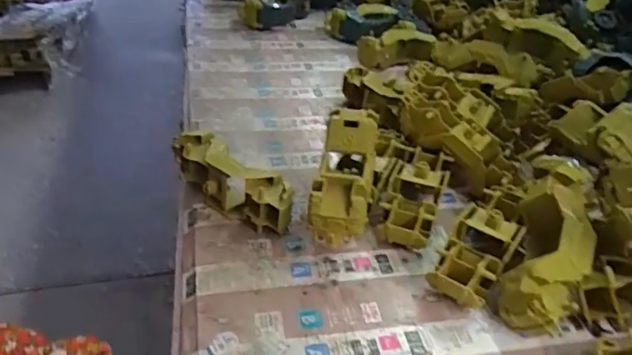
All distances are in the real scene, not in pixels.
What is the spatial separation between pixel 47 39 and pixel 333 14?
211.1cm

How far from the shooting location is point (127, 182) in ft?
5.617

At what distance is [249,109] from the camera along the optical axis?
2.536ft

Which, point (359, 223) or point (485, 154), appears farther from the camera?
point (485, 154)

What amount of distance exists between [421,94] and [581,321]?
0.317m

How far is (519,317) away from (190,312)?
286 mm

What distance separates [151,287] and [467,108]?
3.506 feet

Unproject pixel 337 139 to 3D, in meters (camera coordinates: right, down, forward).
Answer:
(0.023, -0.041, 0.546)

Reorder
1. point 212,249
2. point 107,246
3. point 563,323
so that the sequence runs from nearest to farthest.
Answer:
1. point 563,323
2. point 212,249
3. point 107,246

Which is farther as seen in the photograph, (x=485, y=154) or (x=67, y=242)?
(x=67, y=242)

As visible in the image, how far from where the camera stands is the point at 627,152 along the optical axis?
0.479 metres

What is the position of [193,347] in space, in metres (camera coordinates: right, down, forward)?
(-0.103, 0.144, 0.429)

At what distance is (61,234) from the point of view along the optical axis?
1648mm

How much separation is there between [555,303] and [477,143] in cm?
23.5

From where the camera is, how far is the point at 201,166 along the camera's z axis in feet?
1.927

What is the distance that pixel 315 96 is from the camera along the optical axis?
0.827 meters

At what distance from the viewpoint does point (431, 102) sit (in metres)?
0.635

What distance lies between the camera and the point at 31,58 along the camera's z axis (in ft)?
7.973

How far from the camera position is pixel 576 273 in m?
0.435

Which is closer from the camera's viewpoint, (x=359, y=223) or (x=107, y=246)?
(x=359, y=223)

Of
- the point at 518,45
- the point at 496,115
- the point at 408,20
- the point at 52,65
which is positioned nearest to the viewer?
the point at 496,115

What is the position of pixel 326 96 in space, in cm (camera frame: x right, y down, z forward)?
(1.7, -13.2, 83.0)

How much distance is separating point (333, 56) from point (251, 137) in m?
0.322
